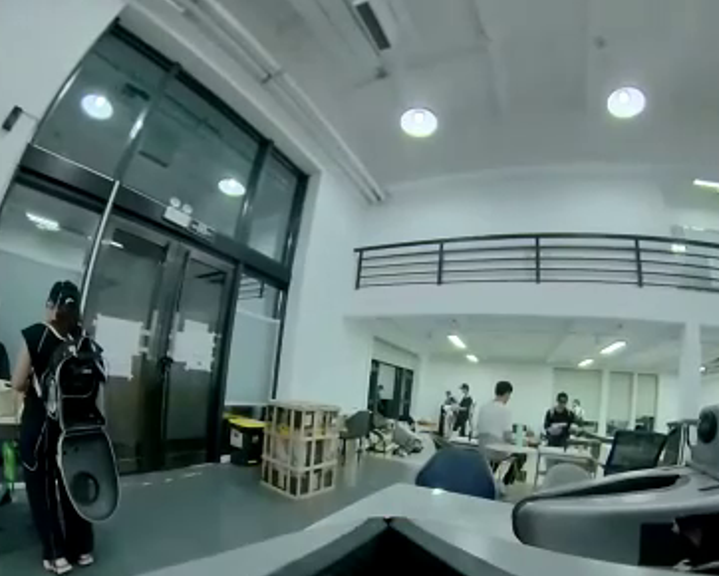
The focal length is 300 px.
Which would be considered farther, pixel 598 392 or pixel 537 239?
pixel 598 392

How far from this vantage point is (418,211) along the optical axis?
5473 millimetres

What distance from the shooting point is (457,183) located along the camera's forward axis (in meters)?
5.305

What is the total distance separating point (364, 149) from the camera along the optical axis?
17.764ft

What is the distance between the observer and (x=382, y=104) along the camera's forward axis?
14.927 ft

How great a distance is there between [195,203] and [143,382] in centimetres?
204.9

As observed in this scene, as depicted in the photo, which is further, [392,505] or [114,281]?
[114,281]

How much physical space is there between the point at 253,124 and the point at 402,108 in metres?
2.162

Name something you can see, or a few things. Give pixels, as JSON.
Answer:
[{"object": "backpack", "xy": [68, 424]}]

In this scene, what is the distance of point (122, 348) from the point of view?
243.4 centimetres

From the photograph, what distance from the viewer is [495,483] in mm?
1175

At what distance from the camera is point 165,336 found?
2.855 meters

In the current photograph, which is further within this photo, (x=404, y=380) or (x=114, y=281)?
(x=404, y=380)

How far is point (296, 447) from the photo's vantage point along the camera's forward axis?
96.11 inches

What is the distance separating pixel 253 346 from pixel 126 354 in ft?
5.492

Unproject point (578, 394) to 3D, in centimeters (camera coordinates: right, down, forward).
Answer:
(470.3, 202.6, 517.5)

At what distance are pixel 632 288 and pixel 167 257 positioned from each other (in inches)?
225.82

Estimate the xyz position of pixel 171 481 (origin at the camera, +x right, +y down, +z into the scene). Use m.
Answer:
(-1.858, 1.717, 2.224)
